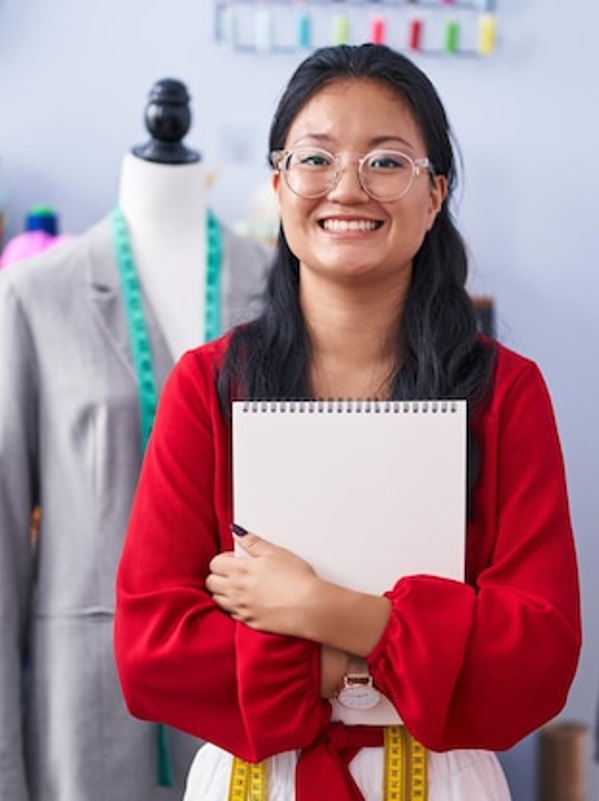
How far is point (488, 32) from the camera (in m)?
2.418
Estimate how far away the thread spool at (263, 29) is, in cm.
240.4
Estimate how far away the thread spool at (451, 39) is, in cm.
242.4
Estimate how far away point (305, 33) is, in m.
2.418
